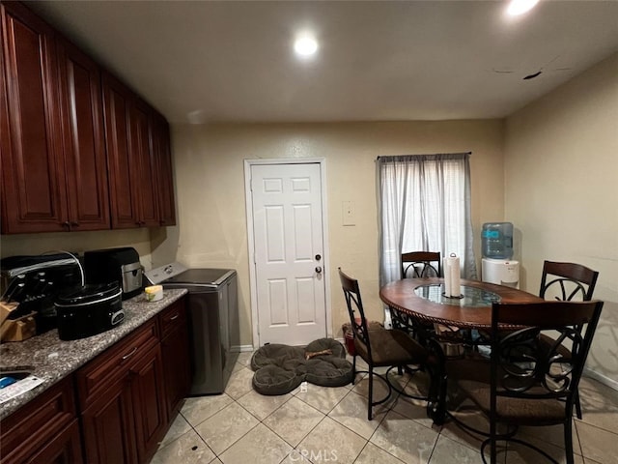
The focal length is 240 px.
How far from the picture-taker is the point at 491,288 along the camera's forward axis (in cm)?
196

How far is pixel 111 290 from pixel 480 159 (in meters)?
3.50

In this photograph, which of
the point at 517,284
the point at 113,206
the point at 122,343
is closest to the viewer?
the point at 122,343

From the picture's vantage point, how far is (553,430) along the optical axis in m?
1.56

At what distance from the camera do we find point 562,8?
1.31 m

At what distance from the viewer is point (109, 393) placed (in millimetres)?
1131

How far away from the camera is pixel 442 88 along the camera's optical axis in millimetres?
2062

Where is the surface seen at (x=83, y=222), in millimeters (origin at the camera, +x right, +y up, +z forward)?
(-1298, 53, 1408)

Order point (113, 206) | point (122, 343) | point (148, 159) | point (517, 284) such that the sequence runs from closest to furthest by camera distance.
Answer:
point (122, 343) < point (113, 206) < point (148, 159) < point (517, 284)

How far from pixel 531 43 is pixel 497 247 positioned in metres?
1.87

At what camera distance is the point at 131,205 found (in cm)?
183

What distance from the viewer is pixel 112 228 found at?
163 cm

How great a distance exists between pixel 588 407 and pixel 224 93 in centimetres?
356

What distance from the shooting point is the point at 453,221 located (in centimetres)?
272

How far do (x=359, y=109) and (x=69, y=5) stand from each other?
2057 millimetres

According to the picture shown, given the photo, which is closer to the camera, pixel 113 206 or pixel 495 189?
pixel 113 206

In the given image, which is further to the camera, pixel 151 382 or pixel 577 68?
pixel 577 68

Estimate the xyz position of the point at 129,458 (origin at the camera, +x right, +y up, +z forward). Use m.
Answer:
(-0.90, -1.14, 1.23)

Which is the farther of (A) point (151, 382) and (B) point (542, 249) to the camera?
(B) point (542, 249)

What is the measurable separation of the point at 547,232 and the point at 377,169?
5.59 ft

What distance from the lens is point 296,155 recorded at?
2.65 metres

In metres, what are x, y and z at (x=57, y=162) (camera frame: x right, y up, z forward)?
(-1.28, 0.35, 1.25)

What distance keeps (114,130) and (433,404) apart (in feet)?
9.54
